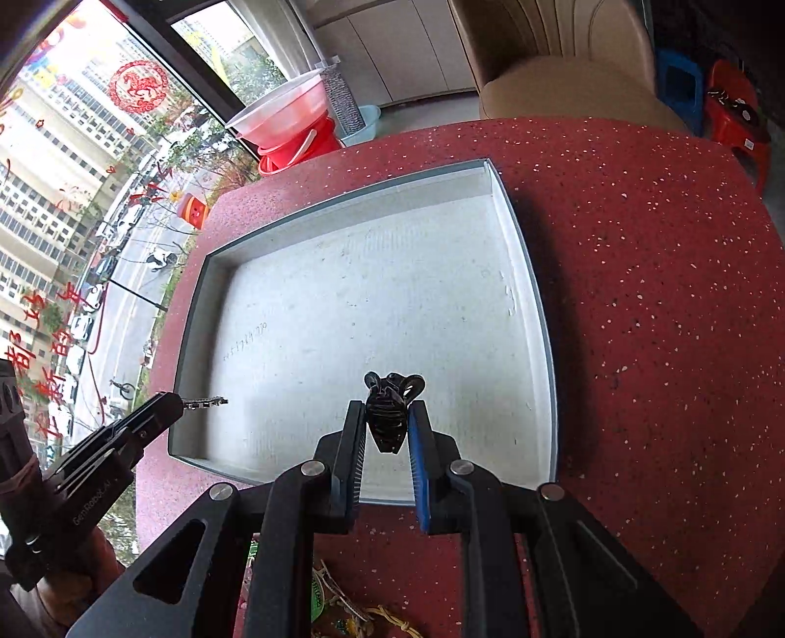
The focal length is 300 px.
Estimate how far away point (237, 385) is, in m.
0.245
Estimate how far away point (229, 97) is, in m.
0.798
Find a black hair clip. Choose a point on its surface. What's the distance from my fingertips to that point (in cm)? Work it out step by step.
Where the fingertips would meet: at (387, 418), depth ≈ 12.9 cm
Black hair clip: at (389, 410), depth ≈ 11.8 cm
Ahead = object depth − fingertip depth = 11.8 − 12.9 = -1.1 cm
Right of the fingertips ≈ 0.1 cm
Down from the fingertips ≈ -0.7 cm
Distance = √(ahead² + right² + down²) = √((-1.1)² + 0.1² + (-0.7)²) = 1.3 cm
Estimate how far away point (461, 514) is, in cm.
6.4
